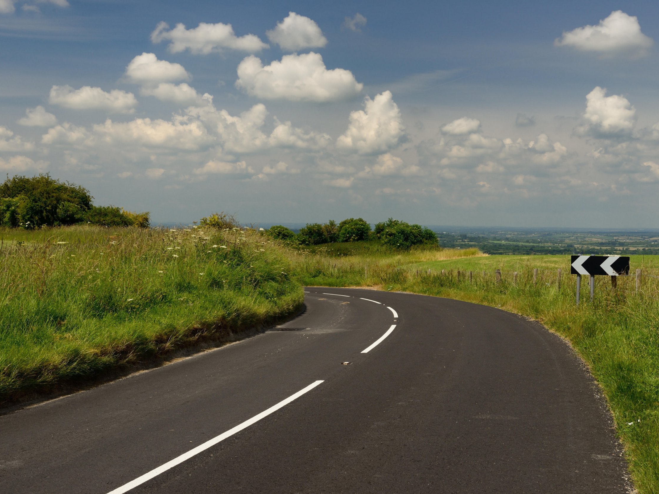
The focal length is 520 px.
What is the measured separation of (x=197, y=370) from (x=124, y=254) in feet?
20.0

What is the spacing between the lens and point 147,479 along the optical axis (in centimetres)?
468

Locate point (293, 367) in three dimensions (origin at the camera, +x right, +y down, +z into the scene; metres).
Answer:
(-0.64, 2.16, 9.36)

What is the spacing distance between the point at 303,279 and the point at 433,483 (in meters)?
39.2

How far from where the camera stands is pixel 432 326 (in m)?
15.5

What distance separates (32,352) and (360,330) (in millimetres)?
8834

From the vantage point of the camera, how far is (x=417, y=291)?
1303 inches

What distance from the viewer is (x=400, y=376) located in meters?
8.70

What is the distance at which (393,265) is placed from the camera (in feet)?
156

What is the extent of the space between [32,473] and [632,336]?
9.87 m

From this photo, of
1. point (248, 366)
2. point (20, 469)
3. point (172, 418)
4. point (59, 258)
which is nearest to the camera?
point (20, 469)

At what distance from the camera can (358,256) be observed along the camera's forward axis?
200 ft

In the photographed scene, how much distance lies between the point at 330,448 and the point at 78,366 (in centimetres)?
454

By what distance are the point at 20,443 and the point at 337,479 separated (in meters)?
3.45

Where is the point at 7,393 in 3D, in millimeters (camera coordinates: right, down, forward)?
(-4170, 1905, 6870)

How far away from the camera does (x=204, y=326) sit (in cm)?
1166

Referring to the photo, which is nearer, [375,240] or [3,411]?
[3,411]

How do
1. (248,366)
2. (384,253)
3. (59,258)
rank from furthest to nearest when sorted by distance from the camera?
1. (384,253)
2. (59,258)
3. (248,366)

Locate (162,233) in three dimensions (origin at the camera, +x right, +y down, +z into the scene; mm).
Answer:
(-5589, -438, 17618)

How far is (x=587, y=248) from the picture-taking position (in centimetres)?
2964

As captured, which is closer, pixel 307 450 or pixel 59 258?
pixel 307 450

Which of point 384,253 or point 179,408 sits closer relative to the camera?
point 179,408

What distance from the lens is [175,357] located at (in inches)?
405
